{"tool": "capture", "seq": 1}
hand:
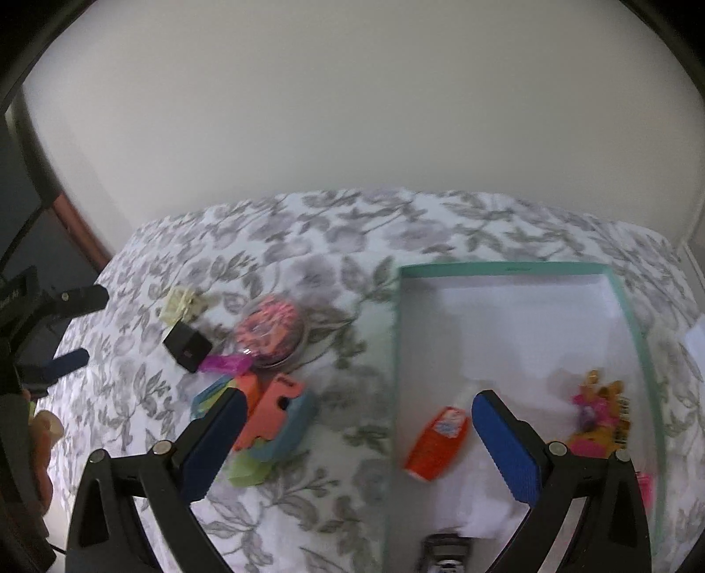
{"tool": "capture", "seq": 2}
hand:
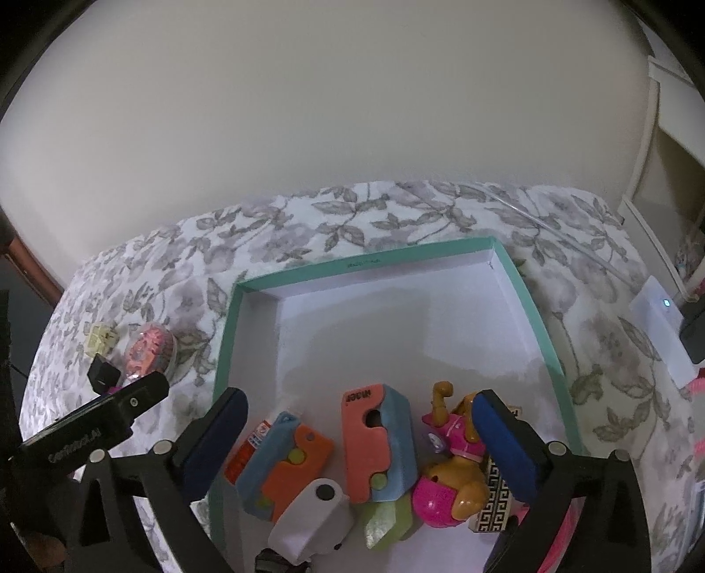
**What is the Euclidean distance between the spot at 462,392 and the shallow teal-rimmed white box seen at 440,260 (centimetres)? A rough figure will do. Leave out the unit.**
11

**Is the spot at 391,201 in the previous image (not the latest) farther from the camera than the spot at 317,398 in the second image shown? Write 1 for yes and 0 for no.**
1

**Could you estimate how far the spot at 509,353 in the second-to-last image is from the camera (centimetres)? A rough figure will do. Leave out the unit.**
19

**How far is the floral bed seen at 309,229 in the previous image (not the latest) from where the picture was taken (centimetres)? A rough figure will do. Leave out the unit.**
35

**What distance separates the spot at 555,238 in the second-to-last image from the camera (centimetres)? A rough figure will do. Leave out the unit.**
26

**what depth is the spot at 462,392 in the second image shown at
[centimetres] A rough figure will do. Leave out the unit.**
17

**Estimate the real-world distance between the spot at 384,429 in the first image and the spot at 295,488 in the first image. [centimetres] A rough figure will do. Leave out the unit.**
8

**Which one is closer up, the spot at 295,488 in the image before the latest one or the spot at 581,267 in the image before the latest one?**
spot at 295,488 in the image before the latest one

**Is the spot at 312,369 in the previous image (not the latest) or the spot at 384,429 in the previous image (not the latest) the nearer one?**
spot at 384,429 in the previous image (not the latest)

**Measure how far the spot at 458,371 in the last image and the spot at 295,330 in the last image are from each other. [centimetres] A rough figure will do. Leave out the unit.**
13

